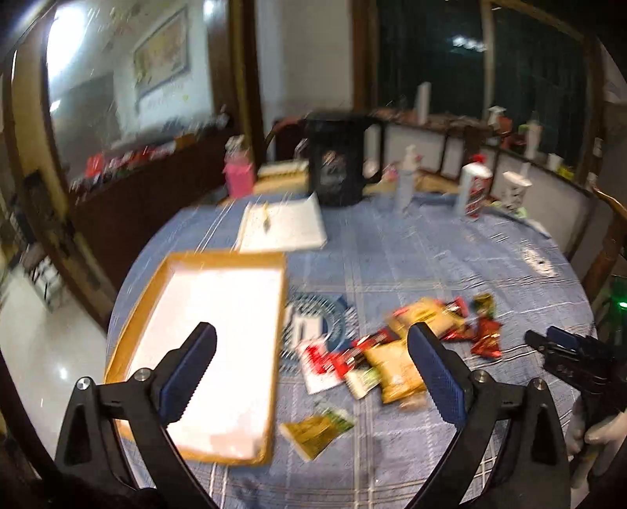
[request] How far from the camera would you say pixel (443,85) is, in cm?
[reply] around 108.0 cm
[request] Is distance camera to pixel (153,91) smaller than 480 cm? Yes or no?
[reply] yes
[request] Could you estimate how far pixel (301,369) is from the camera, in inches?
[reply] around 10.8 in
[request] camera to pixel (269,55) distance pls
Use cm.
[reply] around 138.3 cm
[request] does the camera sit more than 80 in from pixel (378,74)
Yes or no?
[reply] no
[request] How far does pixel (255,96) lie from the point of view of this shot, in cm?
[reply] around 148.4 cm
